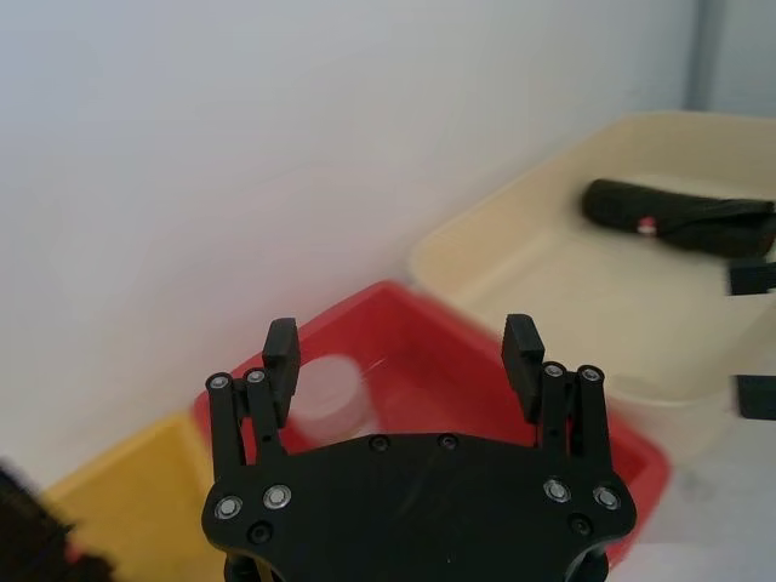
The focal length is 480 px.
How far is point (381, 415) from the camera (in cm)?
37.1
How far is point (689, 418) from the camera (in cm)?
26.4
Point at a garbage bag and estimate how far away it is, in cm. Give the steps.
Location: (680, 217)
Edges: (674, 248), (681, 194)
Size in the image = sqrt((681 - 674)^2 + (248 - 194)^2) = 54 px
Physical size: about 5.4 cm
Distance = focal length * physical size / size in the image = 480 * 5.4 / 54 = 48.0 cm
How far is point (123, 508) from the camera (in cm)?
30.4
